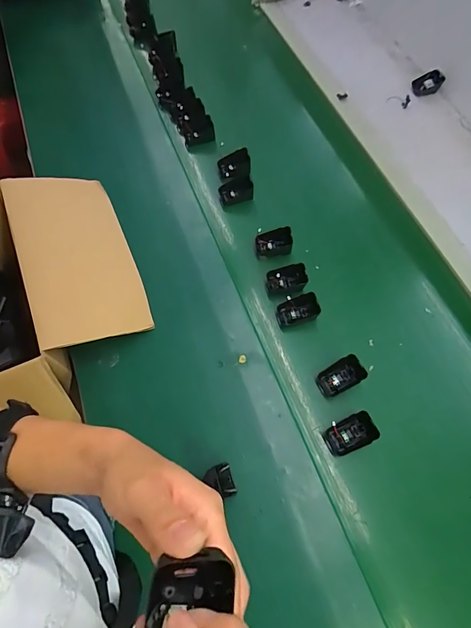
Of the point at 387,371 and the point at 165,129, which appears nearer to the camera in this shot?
the point at 387,371

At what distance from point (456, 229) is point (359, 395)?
1.413 feet

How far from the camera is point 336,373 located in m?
0.590

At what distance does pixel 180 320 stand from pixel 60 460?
380 mm

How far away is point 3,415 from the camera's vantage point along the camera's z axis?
29.6cm

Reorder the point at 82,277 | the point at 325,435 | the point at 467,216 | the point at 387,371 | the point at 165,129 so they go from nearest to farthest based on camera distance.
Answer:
1. the point at 325,435
2. the point at 387,371
3. the point at 82,277
4. the point at 467,216
5. the point at 165,129

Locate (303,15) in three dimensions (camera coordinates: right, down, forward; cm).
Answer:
(20.3, -89.4, 109.4)

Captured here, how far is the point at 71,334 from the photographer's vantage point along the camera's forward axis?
66.8cm

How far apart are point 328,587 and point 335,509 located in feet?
0.299

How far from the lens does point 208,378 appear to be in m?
0.588

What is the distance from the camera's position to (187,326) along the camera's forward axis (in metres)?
0.632

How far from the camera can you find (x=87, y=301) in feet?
2.253

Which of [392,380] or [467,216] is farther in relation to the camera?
[467,216]

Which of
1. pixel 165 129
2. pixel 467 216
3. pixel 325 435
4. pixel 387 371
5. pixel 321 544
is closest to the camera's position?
pixel 321 544

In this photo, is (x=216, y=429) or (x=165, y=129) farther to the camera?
(x=165, y=129)

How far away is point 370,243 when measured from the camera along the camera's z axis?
2.403 feet

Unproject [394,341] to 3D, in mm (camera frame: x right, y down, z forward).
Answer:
(274, 48, 632)

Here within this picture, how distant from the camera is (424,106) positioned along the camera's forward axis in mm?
910

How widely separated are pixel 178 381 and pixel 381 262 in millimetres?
446

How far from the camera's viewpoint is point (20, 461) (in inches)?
10.82

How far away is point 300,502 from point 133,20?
124.9 centimetres

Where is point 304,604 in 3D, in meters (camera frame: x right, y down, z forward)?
(0.088, 0.372, 0.469)

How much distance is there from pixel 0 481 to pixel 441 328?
0.662 metres
